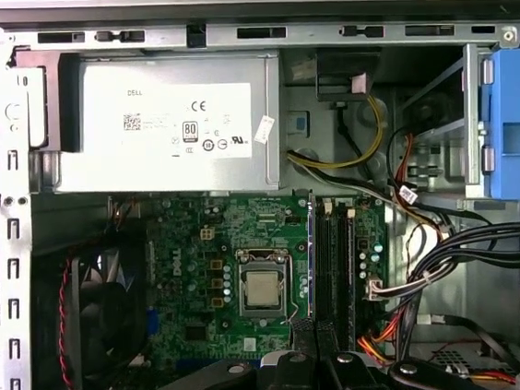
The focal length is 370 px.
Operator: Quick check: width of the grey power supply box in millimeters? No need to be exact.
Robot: 77mm
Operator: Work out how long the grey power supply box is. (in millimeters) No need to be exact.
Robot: 116mm
